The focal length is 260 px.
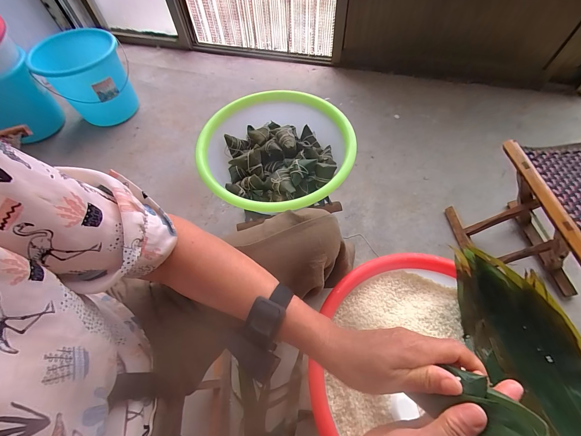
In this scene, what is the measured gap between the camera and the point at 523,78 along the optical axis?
134.9 cm

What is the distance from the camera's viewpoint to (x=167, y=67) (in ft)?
5.230

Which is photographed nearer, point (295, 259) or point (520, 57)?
point (295, 259)

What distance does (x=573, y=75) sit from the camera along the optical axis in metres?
1.302

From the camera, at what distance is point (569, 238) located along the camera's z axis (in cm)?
53.8

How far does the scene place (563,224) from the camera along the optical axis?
0.549 meters

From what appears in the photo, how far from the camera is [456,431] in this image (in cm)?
20.5

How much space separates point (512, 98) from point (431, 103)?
1.370 ft

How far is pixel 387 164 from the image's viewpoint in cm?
108.5

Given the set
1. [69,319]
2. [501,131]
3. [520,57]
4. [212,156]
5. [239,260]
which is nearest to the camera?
[69,319]

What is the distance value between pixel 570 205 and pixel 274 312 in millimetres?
727

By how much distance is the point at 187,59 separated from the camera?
5.165ft

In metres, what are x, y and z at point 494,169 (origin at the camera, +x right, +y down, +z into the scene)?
(0.814, -0.194, 1.042)

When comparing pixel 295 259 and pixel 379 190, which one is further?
pixel 379 190

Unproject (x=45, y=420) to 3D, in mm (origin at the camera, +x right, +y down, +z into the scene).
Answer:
(-164, 135, 175)

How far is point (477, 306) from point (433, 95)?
123.9 centimetres

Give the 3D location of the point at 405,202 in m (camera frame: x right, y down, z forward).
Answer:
(0.432, -0.058, 0.983)

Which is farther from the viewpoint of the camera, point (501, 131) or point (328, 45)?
point (328, 45)

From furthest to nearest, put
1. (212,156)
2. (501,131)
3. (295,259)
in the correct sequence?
1. (501,131)
2. (212,156)
3. (295,259)

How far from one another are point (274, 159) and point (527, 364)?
62.3 centimetres

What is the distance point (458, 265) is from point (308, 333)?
1.093 ft

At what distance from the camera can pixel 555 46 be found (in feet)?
4.058

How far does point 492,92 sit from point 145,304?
5.736ft
